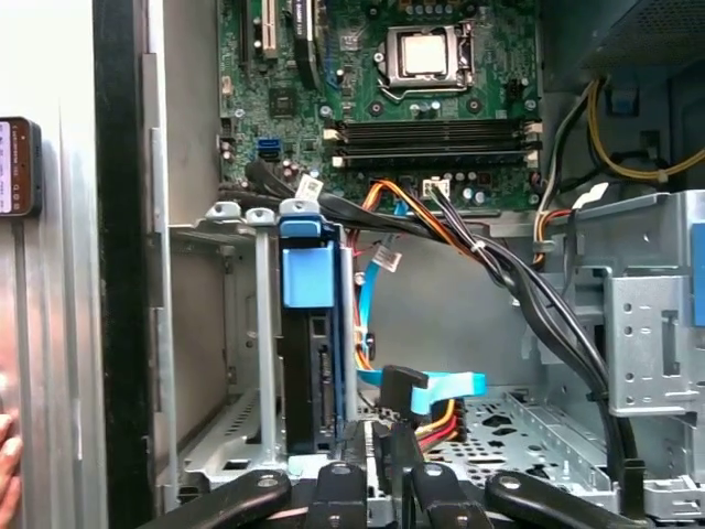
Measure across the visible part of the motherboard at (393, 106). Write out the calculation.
True span ≈ 24.3 cm
Edge pixels: (220, 106), (538, 106)
Apparent span = 538 - 220 = 318 px
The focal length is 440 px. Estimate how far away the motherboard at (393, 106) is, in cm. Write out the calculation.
Depth = focal length * true span / apparent span = 440 * 24.3 / 318 = 33.6 cm
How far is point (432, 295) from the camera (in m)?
0.353
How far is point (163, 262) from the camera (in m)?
0.183
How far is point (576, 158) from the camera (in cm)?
33.8
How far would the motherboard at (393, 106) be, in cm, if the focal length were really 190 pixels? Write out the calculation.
Depth = focal length * true span / apparent span = 190 * 24.3 / 318 = 14.5 cm
